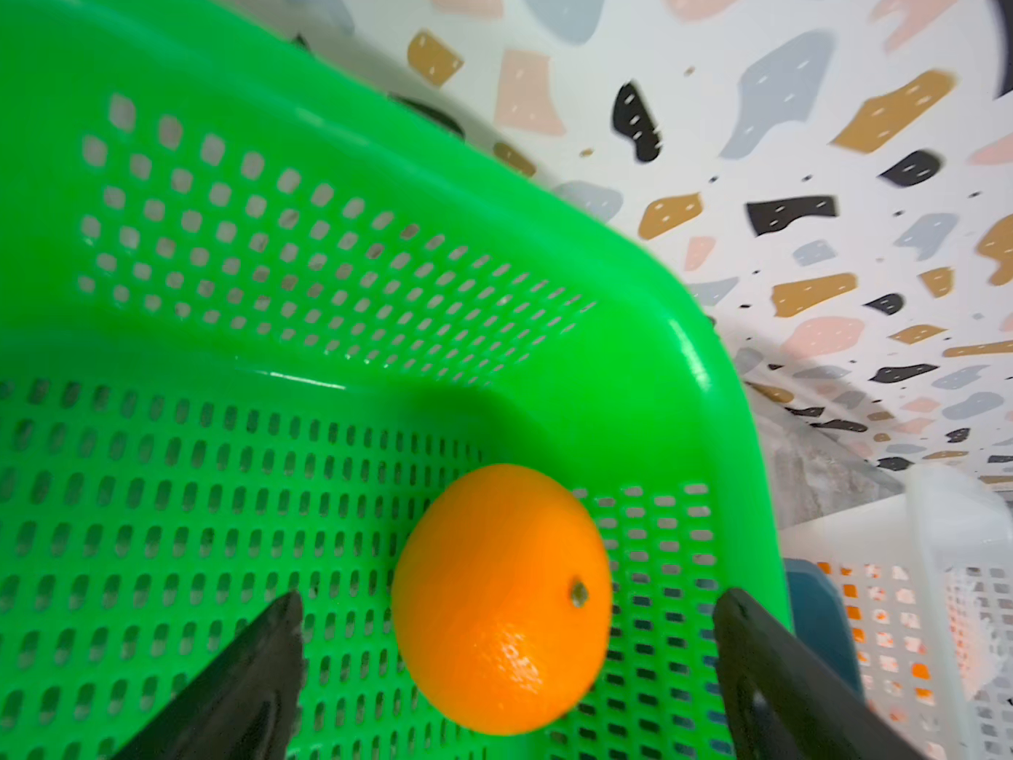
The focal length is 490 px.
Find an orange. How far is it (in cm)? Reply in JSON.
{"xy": [502, 579], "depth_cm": 13.3}
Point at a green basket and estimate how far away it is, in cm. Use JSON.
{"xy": [196, 309], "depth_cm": 13.3}
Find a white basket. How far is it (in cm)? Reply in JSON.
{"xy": [919, 557], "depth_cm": 23.4}
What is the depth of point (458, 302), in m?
0.14
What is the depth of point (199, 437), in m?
0.14
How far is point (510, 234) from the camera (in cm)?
11.7
